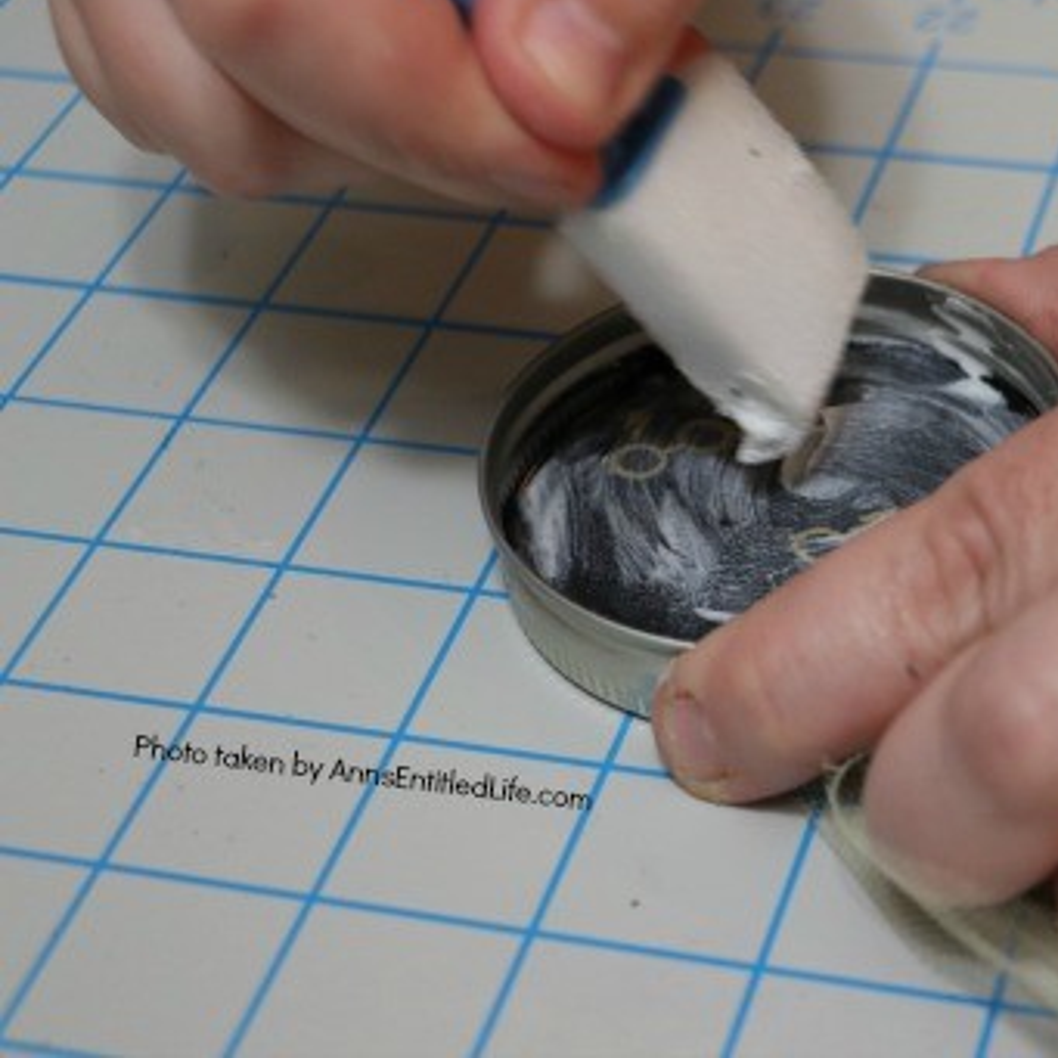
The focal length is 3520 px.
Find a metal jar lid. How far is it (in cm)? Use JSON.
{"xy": [708, 519], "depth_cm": 40.8}
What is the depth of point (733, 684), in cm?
36.4
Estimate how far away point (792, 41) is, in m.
0.506
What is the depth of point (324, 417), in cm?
43.6
